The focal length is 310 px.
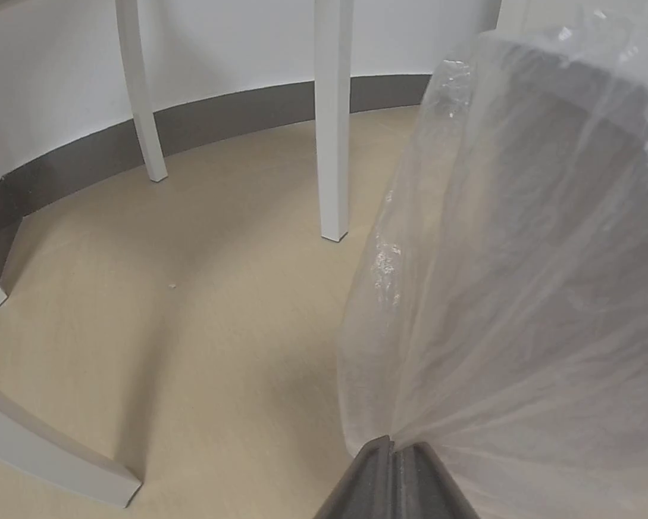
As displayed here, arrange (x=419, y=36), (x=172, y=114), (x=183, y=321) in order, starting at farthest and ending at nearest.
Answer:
(x=419, y=36) > (x=172, y=114) > (x=183, y=321)

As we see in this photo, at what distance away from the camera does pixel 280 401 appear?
0.779ft

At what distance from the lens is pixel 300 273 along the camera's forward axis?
0.345 metres

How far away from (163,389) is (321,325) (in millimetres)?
155

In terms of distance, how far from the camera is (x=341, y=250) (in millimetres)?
372

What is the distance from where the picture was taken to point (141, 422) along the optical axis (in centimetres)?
22.7

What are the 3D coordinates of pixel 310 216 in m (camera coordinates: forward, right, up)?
(0.426, -0.019, 0.059)

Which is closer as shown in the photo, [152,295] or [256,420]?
[256,420]

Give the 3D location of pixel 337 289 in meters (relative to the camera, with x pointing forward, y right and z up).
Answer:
(0.324, 0.013, -0.032)

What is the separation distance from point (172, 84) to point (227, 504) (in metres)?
0.661

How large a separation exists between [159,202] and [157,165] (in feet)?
0.290

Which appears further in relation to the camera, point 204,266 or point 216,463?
point 204,266

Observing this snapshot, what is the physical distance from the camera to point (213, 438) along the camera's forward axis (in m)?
0.217

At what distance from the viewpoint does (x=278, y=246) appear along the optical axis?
15.05 inches

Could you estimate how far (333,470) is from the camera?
19.4cm

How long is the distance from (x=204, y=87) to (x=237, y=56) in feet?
0.287

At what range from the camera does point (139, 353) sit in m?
0.278

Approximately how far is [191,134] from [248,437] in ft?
1.969

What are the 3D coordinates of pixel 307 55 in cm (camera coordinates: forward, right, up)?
(63.5, -5.4, 45.7)

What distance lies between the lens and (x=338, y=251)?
37.0cm

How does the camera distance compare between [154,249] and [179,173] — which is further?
[179,173]

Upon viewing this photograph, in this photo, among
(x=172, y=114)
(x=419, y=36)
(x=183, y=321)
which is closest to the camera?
(x=183, y=321)

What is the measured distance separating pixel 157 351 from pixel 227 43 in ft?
1.883
